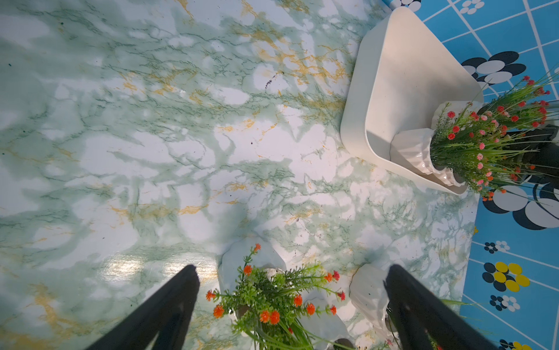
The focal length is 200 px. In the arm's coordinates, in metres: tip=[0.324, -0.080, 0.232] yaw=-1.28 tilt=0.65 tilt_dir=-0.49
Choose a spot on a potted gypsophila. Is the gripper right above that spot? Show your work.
Potted gypsophila: at (268, 308)
Spot straight below the gripper: (217, 198)
Offset right in the picture ≈ 0.019 m
Offset up in the picture ≈ -0.066 m
Picture right, in the arm's axes = (cos(yaw), sin(yaw)) = (cos(-1.28), sin(-1.28)) = (0.287, -0.958)
Picture up, in the arm's axes = (-sin(yaw), cos(yaw)) = (0.958, 0.287)
Move = offset right × picture right + offset up × picture up = 0.019 × (0.287, -0.958) + (-0.066) × (0.958, 0.287) = (-0.058, -0.037) m
Goal = tip + move = (0.324, -0.080) + (-0.058, -0.037) = (0.266, -0.117) m
Length of the move = √((-0.058)² + (-0.037)²) = 0.069 m
Lined up (within 0.02 m)? 0.069 ≥ 0.02, so no
